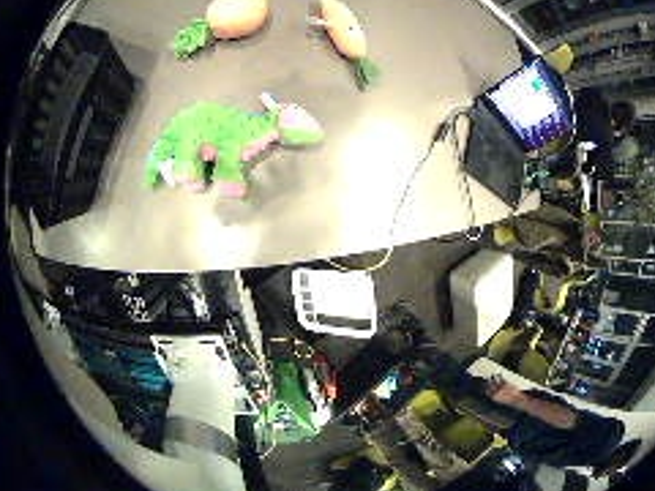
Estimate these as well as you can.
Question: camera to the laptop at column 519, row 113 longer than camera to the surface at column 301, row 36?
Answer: Yes

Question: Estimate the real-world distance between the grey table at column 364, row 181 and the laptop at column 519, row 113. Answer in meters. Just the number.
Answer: 0.580

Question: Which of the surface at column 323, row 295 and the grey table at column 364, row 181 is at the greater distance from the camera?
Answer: surface at column 323, row 295

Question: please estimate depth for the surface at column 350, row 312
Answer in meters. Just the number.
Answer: 1.095

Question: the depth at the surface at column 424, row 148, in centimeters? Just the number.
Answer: 38.6

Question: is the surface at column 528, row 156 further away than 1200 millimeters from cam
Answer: No

